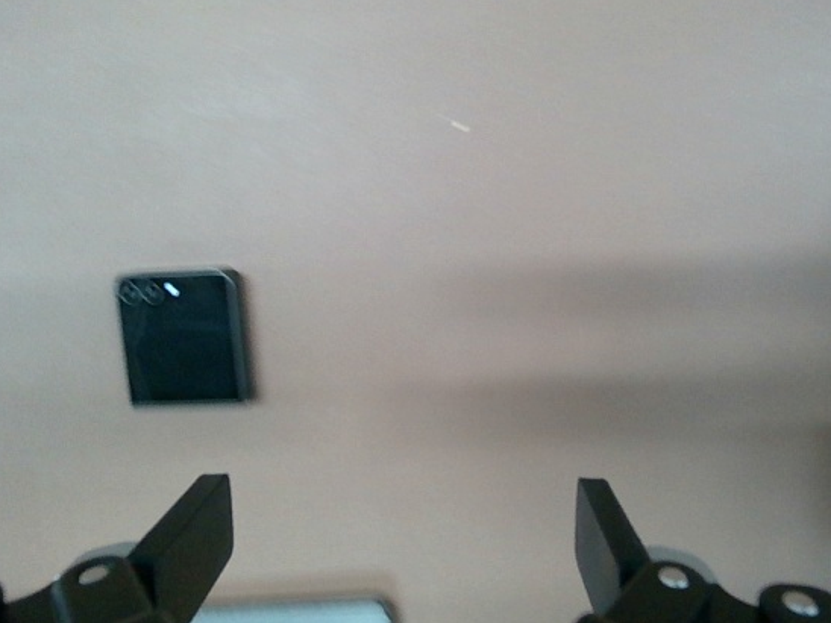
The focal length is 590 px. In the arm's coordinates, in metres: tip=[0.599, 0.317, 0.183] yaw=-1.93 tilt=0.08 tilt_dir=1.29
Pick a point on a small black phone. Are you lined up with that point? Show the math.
Small black phone: pixel (182, 322)
Going straight down, the gripper lands at: (451, 340)
Offset right in the picture ≈ -0.163 m
Offset up in the picture ≈ 0.013 m
Picture right, in the arm's axes = (cos(yaw), sin(yaw)) = (cos(-1.93), sin(-1.93)) = (-0.352, -0.936)
Picture up, in the arm's axes = (-sin(yaw), cos(yaw)) = (0.936, -0.352)
Move = offset right · picture right + offset up · picture up = -0.163 · (-0.352, -0.936) + 0.013 · (0.936, -0.352) = (0.070, 0.148) m
Goal = tip + move = (0.599, 0.317) + (0.070, 0.148) = (0.669, 0.465) m
Length of the move = √(0.070² + 0.148²) = 0.164 m
Lined up (within 0.02 m)? 0.164 ≥ 0.02, so no
